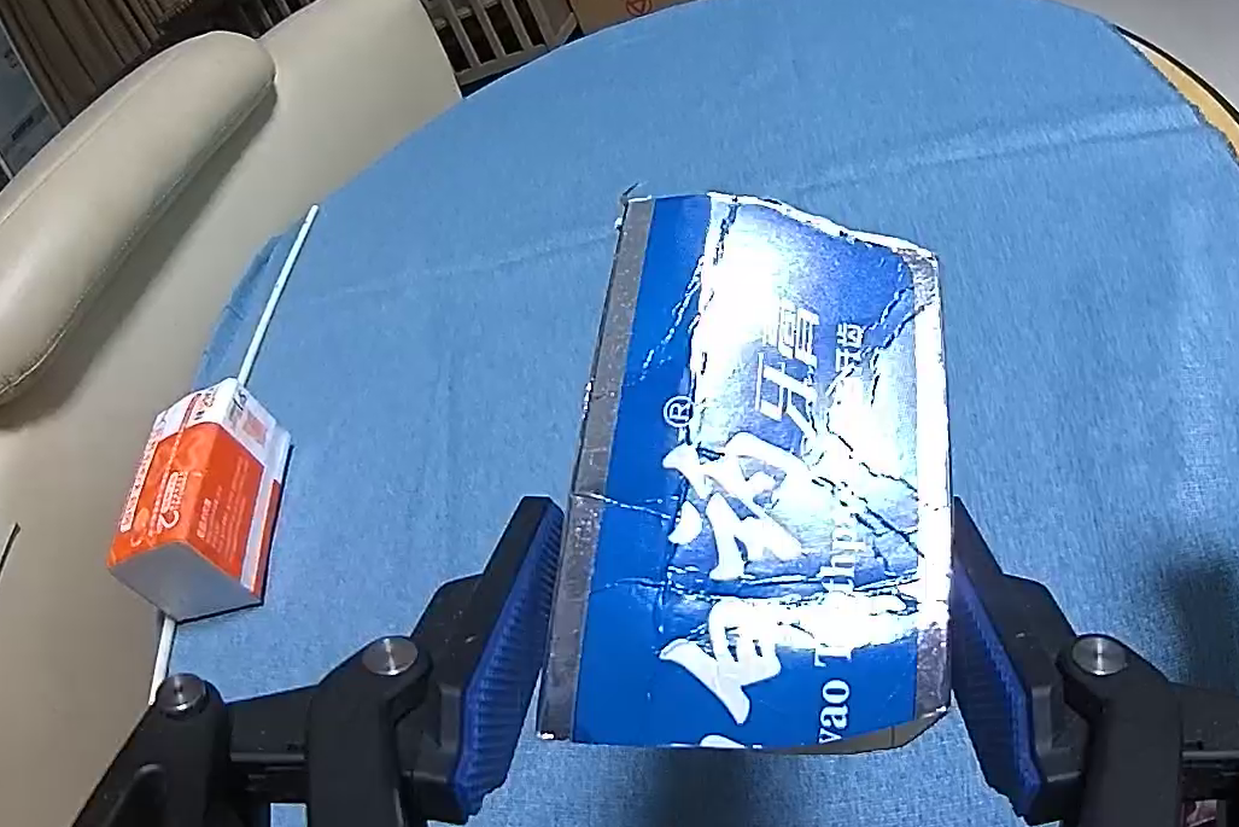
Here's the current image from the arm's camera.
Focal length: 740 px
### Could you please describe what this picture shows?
A black gripper holds a creased, shiny blue toothpaste box over a round table covered with a blue cloth, with a small orange and white box and a cream padded seat on the left.

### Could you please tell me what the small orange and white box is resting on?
The cloth-covered table.

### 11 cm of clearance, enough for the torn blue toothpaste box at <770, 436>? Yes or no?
Yes

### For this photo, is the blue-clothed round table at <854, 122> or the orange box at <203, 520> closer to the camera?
The orange box

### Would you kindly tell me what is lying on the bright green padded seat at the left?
The padded seat at the left is cream, not bright green, and no object is plainly seen lying on it.

